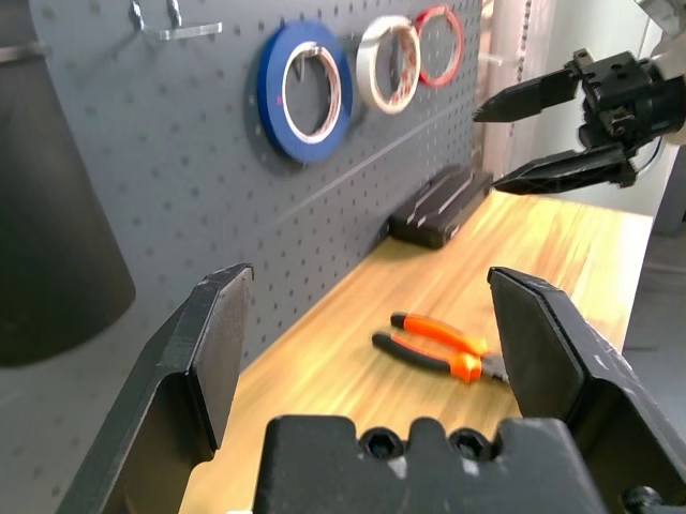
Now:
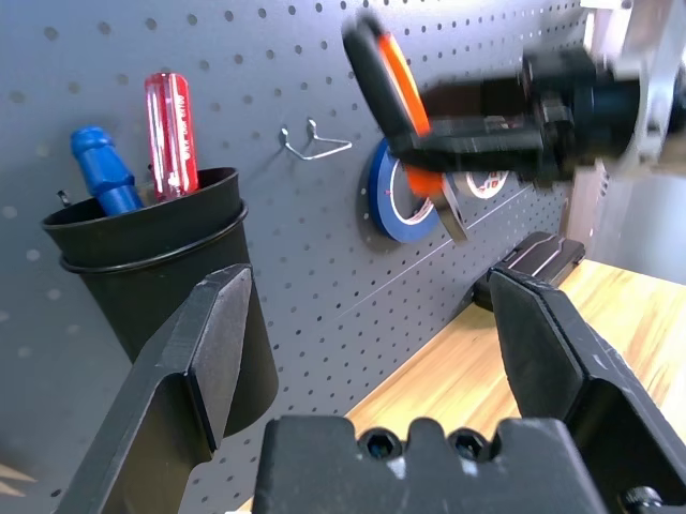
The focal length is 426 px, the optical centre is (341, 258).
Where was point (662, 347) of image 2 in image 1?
[567, 260]
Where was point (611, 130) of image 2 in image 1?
moved
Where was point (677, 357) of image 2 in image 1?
[580, 267]
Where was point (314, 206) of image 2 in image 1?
[189, 110]
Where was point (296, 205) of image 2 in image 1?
[165, 106]
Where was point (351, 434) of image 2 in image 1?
on the gripper
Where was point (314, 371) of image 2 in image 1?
hidden
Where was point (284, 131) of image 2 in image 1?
[136, 8]
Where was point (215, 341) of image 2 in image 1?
on the gripper
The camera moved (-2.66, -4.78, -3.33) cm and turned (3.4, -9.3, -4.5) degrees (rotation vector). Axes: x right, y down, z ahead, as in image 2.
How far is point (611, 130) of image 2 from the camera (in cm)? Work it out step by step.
Same point in image 1: it moved, so can't triangulate
Estimated depth ≈ 20.4 cm
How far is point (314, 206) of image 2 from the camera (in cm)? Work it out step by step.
Same point in image 1: (189, 110)
Lens distortion: small
With the camera's turn undone = (189, 110) rotated by (-3.4, 9.3, 4.5) degrees = (276, 135)
Parallax in y = 135 - 206 = -71 px
Pixels from centre = 135 - 258 = -123 px
Depth = (focal length · move down - pixels from centre · move ahead) / parallax = (426 · (-4.78) - (-123) · (-3.33)) / (-71) = (-2036.28 - 409.59) / (-71) = -2445.87 / (-71) = 34.4 cm
